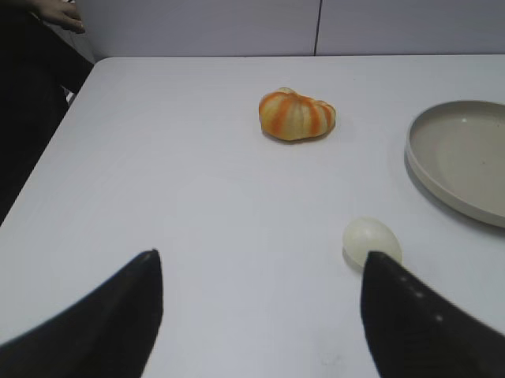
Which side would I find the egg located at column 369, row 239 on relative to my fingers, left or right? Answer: Right.
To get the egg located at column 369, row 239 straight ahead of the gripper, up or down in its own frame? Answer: Down.
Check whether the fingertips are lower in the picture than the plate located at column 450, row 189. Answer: Yes.
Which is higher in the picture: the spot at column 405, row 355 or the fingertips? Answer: The fingertips.
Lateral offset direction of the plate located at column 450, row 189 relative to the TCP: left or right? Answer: Right.
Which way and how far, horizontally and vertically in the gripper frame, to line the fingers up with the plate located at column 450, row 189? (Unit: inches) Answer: Right 8.9 in, then down 4.1 in.
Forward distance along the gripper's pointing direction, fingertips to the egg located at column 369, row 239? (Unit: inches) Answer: 8.8 in.
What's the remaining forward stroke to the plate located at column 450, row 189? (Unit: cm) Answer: 31.9 cm.
